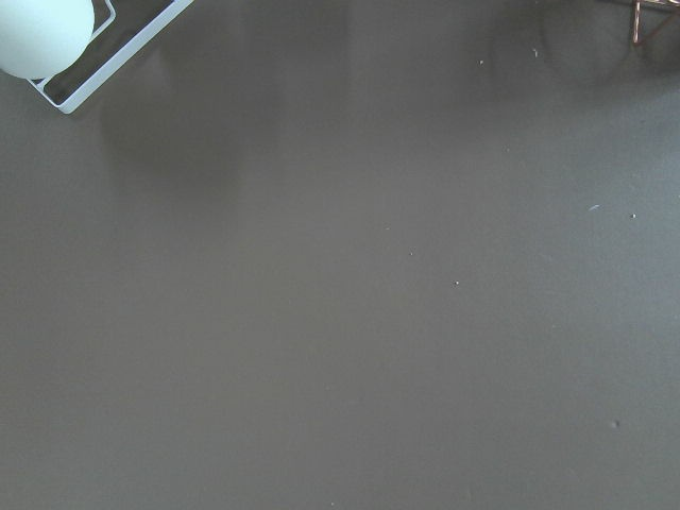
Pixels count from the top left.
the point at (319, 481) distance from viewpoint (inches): 14.5
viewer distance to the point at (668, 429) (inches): 14.9
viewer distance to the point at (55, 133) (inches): 15.4
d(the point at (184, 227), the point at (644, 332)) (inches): 14.5
